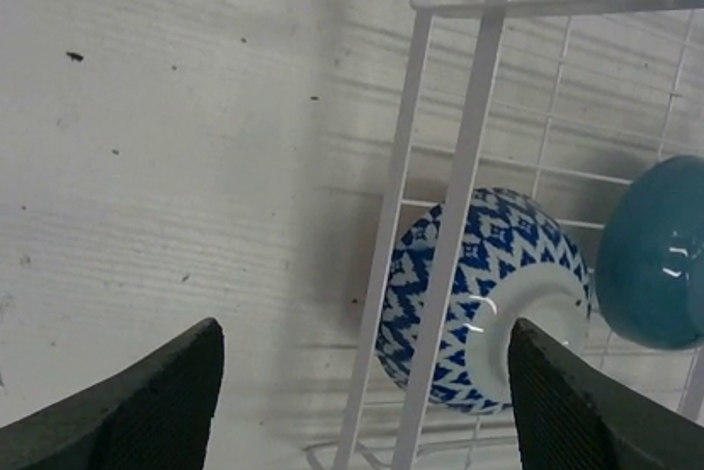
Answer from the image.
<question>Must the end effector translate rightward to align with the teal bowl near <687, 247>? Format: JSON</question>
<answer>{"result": true}</answer>
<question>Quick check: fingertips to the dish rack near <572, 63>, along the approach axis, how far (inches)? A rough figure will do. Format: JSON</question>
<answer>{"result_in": 10}</answer>
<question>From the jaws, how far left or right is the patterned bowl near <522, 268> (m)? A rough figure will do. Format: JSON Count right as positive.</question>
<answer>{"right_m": 0.06}</answer>
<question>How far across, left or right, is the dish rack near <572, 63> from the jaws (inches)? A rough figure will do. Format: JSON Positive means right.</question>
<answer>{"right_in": 4}</answer>
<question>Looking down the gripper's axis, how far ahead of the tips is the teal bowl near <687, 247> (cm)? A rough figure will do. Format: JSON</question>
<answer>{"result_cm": 15}</answer>
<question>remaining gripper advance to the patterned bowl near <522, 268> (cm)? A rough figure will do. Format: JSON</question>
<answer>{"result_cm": 11}</answer>
